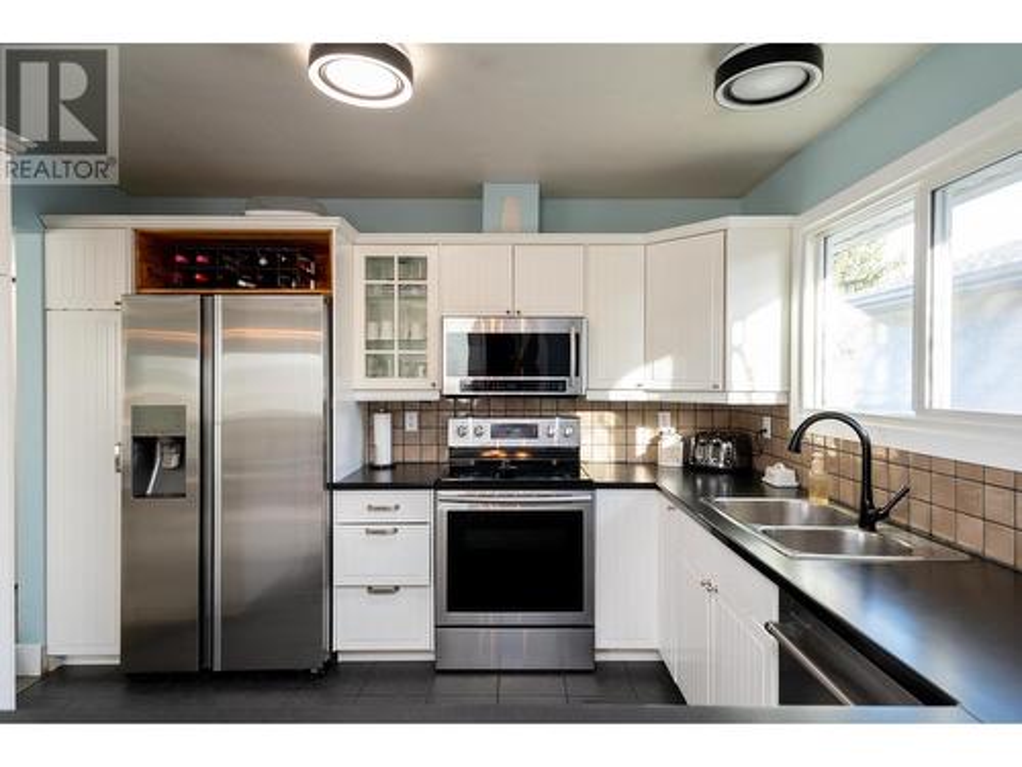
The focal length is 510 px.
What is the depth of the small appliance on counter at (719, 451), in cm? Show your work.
Edge pixels: (685, 449), (753, 452)
Real span ≈ 37.4 cm
Span in pixels = sqrt((753 - 685)^2 + (452 - 449)^2) = 68 px
Depth = focal length * real span / span in pixels = 510 * 37.4 / 68 = 280.5 cm
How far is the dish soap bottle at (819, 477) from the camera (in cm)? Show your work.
Edge pixels: (818, 449), (818, 504)
Real span ≈ 22.4 cm
Span in pixels = 504 - 449 = 55 px
Depth = focal length * real span / span in pixels = 510 * 22.4 / 55 = 207.7 cm
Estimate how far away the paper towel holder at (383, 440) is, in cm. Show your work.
Edge pixels: (382, 411), (382, 468)
Real span ≈ 32.4 cm
Span in pixels = 468 - 411 = 57 px
Depth = focal length * real span / span in pixels = 510 * 32.4 / 57 = 289.9 cm
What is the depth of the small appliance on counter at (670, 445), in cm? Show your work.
Edge pixels: (671, 428), (671, 468)
Real span ≈ 22.8 cm
Span in pixels = 468 - 428 = 40 px
Depth = focal length * real span / span in pixels = 510 * 22.8 / 40 = 290.7 cm
